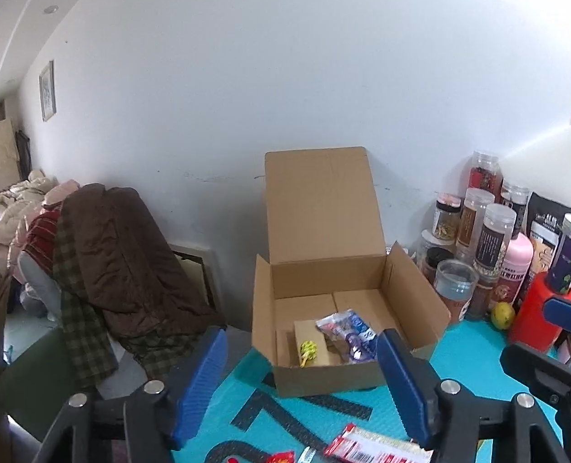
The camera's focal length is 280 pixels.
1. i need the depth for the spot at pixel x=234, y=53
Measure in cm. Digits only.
61.7
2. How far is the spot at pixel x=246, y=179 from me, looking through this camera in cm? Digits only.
76.8
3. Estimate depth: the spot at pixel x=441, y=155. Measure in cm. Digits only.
51.5
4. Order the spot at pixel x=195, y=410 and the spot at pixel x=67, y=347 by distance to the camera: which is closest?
spot at pixel x=195, y=410
